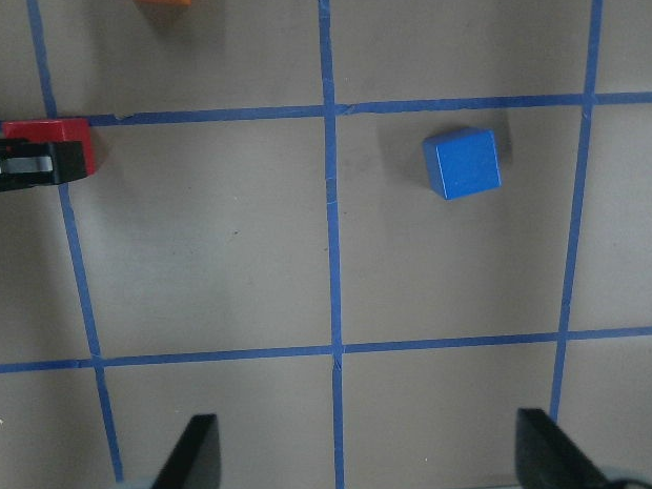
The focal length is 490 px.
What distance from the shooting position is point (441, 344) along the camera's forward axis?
0.511 m

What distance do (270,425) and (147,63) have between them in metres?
0.380

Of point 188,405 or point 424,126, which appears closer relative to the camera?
point 424,126

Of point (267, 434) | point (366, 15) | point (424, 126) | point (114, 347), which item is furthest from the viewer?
point (267, 434)

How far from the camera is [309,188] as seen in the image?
0.460 m

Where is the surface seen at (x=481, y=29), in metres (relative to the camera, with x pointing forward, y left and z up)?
(0.427, -0.135, 0.187)

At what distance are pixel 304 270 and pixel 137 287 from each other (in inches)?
6.49

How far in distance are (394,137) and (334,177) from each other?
66 mm

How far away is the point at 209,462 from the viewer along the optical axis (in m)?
0.135

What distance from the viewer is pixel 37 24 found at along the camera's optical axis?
413 mm

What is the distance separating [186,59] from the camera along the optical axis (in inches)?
16.72

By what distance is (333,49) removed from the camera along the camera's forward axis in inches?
16.81

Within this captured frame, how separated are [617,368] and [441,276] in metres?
0.229

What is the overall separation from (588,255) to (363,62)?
293 millimetres

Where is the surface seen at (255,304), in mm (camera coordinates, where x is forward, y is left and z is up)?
(491, 71, -60)

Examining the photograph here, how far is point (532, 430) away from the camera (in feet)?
0.434

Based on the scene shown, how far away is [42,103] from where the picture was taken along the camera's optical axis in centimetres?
43.0

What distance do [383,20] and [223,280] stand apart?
0.918 ft

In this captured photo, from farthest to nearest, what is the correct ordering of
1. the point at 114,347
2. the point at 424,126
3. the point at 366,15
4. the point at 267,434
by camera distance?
the point at 267,434 → the point at 114,347 → the point at 424,126 → the point at 366,15

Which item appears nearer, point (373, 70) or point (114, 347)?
point (373, 70)

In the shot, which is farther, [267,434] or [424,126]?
[267,434]

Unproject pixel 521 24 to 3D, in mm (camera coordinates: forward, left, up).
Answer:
(427, -171, 192)

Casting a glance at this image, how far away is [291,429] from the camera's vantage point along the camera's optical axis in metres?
0.533
